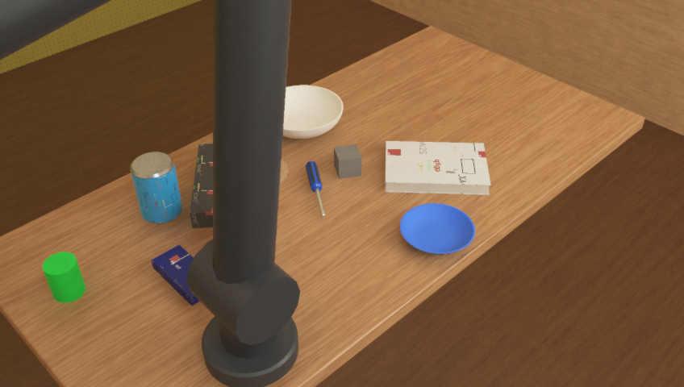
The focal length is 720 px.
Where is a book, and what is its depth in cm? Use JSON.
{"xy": [436, 168], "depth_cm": 137.2}
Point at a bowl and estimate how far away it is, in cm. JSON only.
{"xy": [310, 111], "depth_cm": 155.7}
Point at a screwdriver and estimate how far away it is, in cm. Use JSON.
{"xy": [315, 183], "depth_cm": 134.2}
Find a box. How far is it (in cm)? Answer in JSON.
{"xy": [202, 189], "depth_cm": 130.6}
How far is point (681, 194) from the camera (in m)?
2.818
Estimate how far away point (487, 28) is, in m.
3.649
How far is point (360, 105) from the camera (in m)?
1.586
